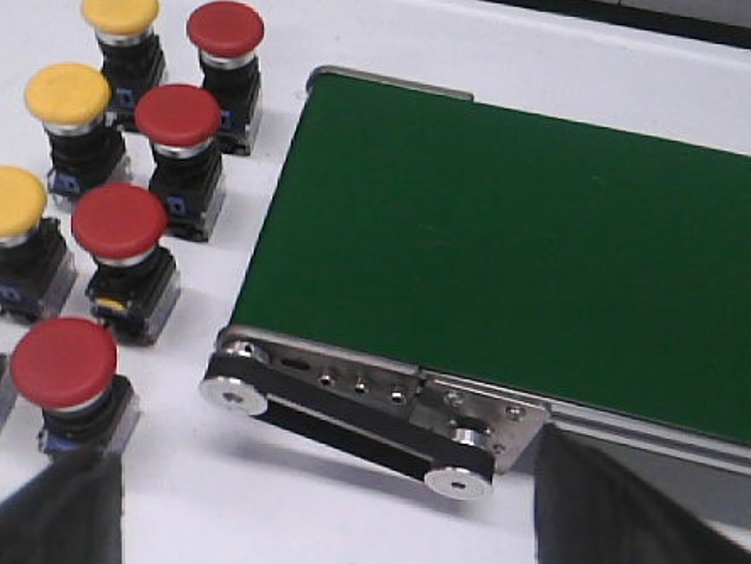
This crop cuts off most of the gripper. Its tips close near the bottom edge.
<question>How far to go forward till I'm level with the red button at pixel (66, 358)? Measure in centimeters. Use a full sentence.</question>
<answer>The forward offset of the red button at pixel (66, 358) from the gripper's fingertips along the gripper's axis is 18.8 cm.</answer>
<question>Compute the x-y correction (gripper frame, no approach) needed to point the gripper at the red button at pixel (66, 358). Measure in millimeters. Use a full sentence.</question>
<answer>In gripper coordinates, pointing the fingers straight at the red button at pixel (66, 358) calls for a shift of 94 mm left and 53 mm down.</answer>
